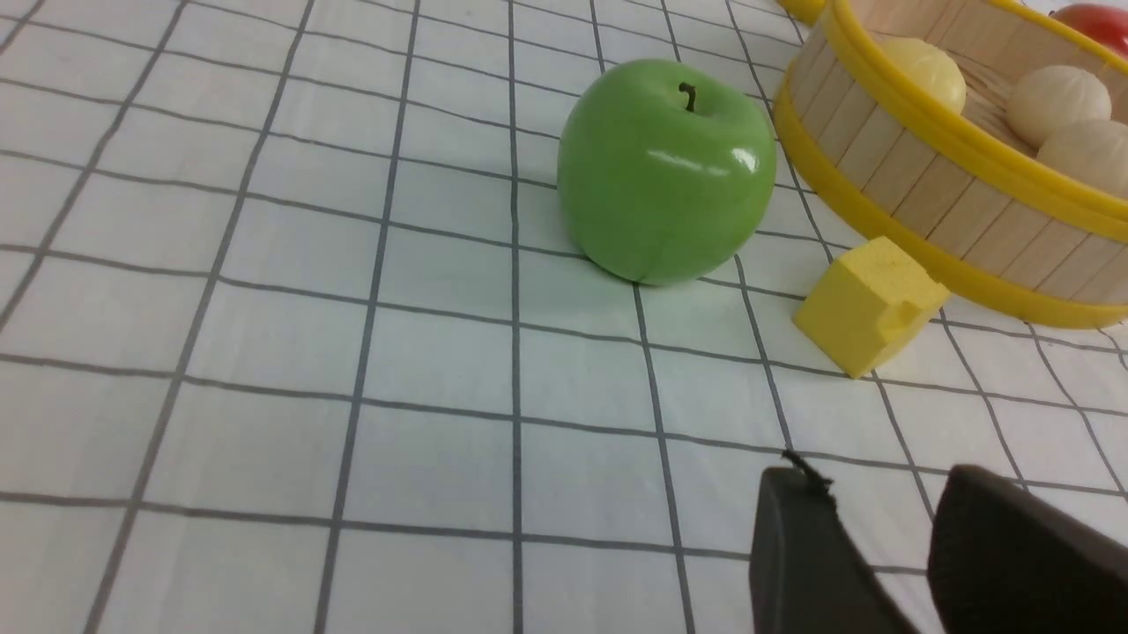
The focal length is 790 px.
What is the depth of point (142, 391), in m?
0.217
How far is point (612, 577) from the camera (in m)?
0.219
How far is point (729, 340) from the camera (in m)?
0.299
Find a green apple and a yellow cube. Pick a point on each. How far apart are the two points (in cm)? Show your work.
Green apple: pixel (665, 173), depth ≈ 26.4 cm
Yellow cube: pixel (868, 305), depth ≈ 28.9 cm
Difference across the image ≈ 8.8 cm
Depth difference = 28.9 − 26.4 = 2.5 cm
Total distance = √(difference across the image² + depth difference²) = √(8.8² + 2.5²) = 9.1 cm
